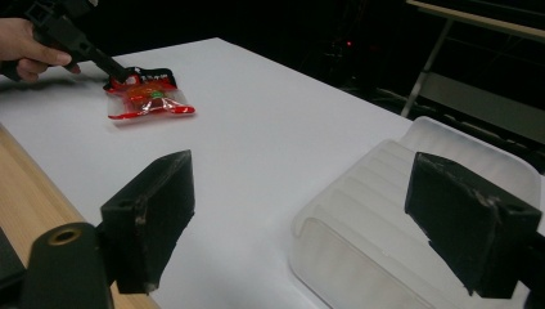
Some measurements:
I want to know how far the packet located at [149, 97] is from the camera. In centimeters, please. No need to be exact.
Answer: 41 centimeters
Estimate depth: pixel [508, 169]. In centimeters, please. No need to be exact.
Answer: 29 centimeters
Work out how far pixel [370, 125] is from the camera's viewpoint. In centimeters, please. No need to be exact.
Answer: 48 centimeters
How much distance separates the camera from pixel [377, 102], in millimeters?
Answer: 2004 millimeters
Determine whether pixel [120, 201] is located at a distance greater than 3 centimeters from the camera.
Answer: yes
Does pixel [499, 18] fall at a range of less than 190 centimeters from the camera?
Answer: yes
